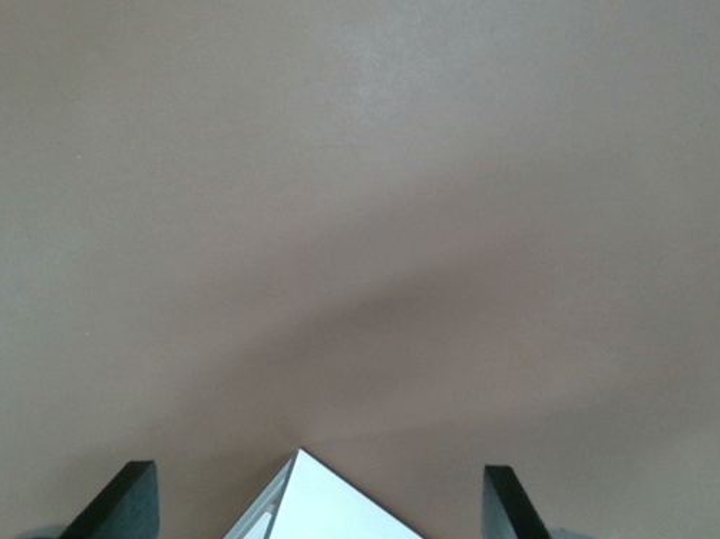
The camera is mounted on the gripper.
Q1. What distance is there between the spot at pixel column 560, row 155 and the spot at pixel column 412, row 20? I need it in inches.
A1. Straight line: 6.3 in.

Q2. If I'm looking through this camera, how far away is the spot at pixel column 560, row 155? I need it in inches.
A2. Estimated at 17.9 in.

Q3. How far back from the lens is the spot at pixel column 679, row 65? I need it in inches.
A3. 16.9 in.

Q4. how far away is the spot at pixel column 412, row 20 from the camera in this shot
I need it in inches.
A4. Roughly 17.2 in from the viewpoint.

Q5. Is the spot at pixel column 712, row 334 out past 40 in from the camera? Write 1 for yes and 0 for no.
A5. 0

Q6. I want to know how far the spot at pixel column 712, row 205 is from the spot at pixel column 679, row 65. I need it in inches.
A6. It's about 4.6 in.

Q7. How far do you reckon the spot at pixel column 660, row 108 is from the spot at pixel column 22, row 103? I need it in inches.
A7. ~21.0 in

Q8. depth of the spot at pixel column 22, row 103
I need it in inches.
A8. Roughly 18.9 in.

